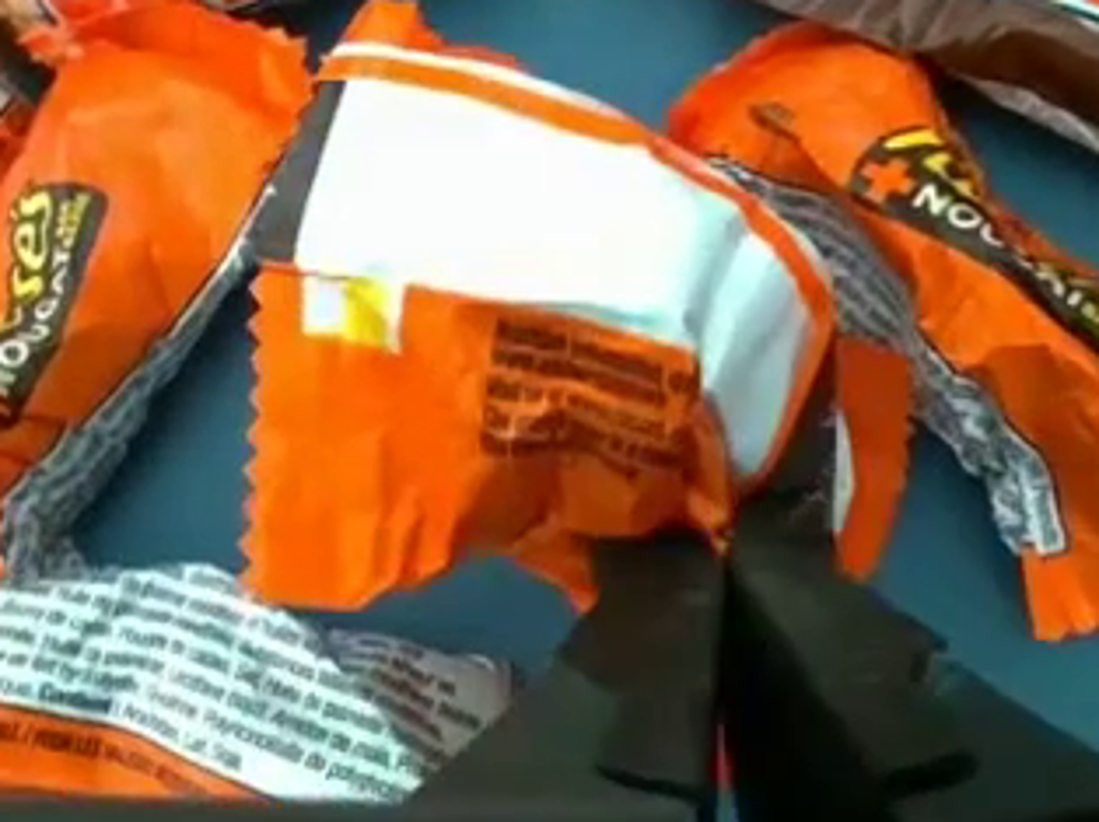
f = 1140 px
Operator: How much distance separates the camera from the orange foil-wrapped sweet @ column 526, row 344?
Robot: 85 millimetres
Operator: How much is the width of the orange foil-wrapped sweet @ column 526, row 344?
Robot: 43 millimetres
